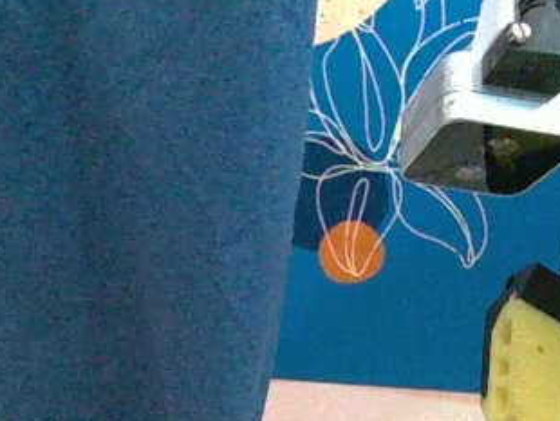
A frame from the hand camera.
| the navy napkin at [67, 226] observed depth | 3.9 inches |
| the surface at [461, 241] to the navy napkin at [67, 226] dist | 24.0 inches |
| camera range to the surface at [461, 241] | 26.6 inches |
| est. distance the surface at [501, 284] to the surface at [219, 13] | 25.1 inches |
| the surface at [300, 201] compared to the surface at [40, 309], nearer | the surface at [40, 309] |
